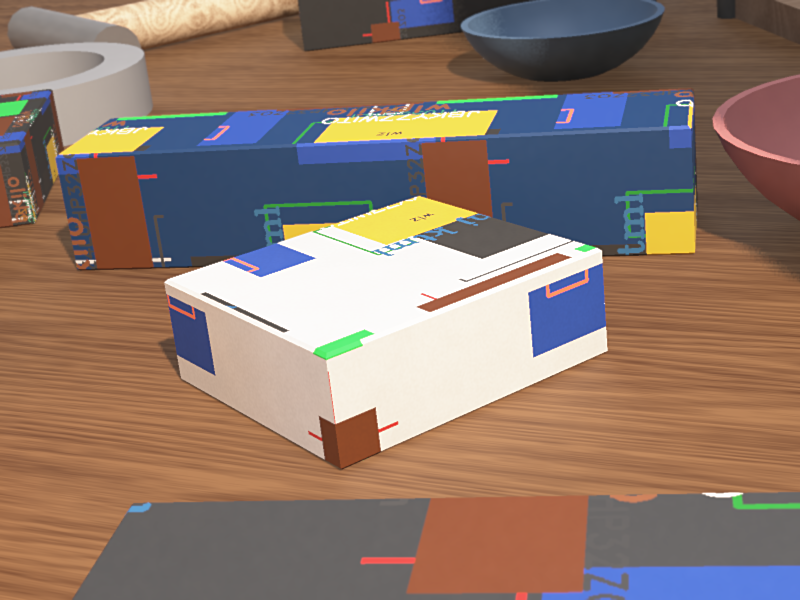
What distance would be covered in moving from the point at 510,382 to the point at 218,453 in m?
0.069

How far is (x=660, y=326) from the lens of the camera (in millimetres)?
364

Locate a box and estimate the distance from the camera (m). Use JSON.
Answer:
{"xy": [380, 159], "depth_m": 0.417}

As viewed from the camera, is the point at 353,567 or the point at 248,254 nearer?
the point at 353,567

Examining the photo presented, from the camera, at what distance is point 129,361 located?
1.245 feet

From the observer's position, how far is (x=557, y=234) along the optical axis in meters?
0.414

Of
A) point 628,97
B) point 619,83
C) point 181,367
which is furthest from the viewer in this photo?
point 619,83

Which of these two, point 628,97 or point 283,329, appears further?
point 628,97

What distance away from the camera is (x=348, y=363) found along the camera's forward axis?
0.997ft

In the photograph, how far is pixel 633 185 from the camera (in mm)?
404

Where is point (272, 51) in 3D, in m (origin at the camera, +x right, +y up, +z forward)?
(-0.066, 0.128, 0.744)

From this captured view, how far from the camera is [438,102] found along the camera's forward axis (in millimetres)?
449

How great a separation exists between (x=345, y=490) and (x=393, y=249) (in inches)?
3.00

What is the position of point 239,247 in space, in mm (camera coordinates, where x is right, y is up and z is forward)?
(-49, 16, 437)

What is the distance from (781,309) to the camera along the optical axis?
0.366 m

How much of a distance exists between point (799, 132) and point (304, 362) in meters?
0.210

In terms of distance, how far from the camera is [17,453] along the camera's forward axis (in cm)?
33.5

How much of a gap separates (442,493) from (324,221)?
0.149 metres

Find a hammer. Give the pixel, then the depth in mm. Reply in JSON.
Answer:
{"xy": [144, 22], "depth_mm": 766}
